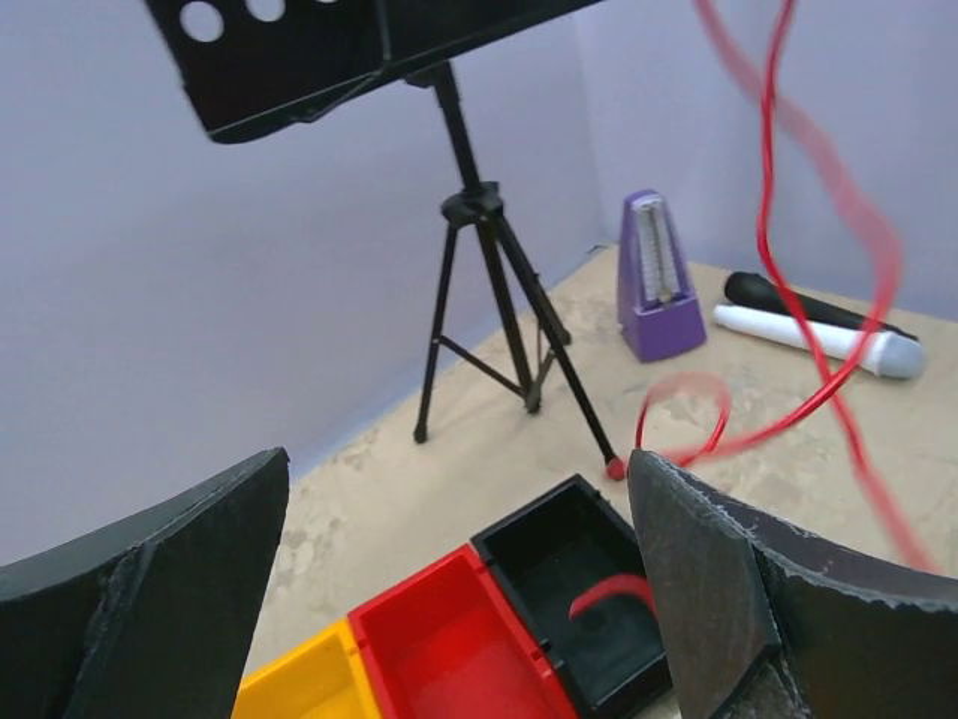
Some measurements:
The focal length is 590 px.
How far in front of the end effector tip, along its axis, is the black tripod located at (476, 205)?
39.0 centimeters along the approach axis.

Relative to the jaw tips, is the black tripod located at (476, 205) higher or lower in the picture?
In the picture, the black tripod located at (476, 205) appears higher than the jaw tips.

